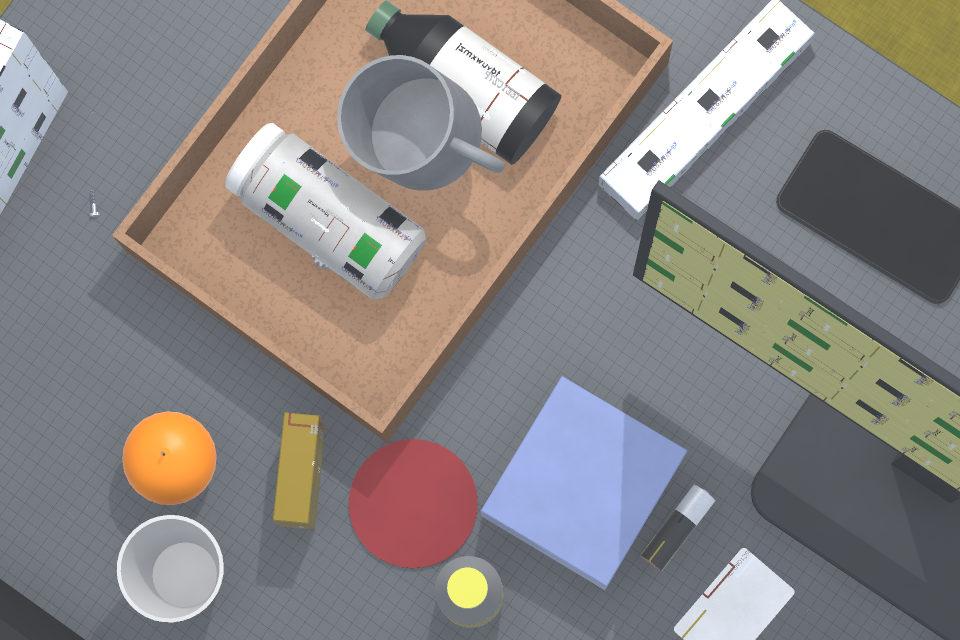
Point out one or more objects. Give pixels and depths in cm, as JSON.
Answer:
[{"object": "jar", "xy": [325, 211], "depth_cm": 212.8}, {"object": "box", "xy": [583, 482], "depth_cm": 212.2}]

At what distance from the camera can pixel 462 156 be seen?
2.119 m

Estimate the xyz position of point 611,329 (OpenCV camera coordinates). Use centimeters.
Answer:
(10.4, 0.8, 219.8)

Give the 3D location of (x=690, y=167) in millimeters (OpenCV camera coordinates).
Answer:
(168, -122, 2216)

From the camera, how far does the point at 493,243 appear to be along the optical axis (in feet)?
7.241

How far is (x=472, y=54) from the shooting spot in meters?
2.163

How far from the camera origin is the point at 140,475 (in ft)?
6.986

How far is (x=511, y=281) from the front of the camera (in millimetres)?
2206

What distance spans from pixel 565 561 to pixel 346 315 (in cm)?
26.9

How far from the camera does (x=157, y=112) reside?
87.83 inches

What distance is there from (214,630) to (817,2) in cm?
129.0

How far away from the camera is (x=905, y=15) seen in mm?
3141

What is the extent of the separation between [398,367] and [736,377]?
0.877ft

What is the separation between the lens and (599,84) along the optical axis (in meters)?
2.224

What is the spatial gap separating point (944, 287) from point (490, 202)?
366 millimetres
